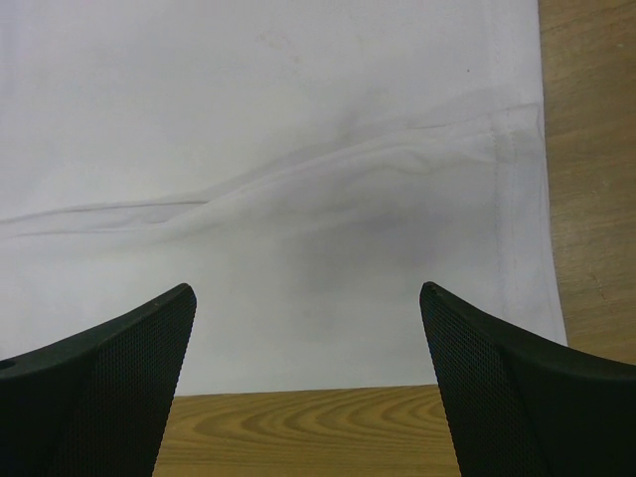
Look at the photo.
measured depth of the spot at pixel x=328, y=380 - 0.223 meters.
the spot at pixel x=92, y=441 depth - 0.083 meters.
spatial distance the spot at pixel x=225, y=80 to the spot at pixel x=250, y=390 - 0.175 meters.
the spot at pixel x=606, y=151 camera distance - 0.162 meters.
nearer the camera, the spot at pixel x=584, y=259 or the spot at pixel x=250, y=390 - The spot at pixel x=584, y=259.
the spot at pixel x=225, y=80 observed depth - 0.189 meters.
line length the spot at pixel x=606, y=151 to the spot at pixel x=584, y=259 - 0.048 meters.
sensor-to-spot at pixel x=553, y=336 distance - 0.188 meters.
